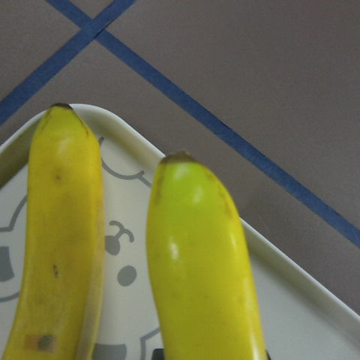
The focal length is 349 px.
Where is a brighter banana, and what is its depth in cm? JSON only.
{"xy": [201, 262], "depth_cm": 11.3}
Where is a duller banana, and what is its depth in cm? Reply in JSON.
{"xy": [59, 240], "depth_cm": 14.2}
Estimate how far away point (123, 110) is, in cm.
20.3
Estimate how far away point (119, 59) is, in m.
0.21
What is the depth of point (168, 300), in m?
0.12
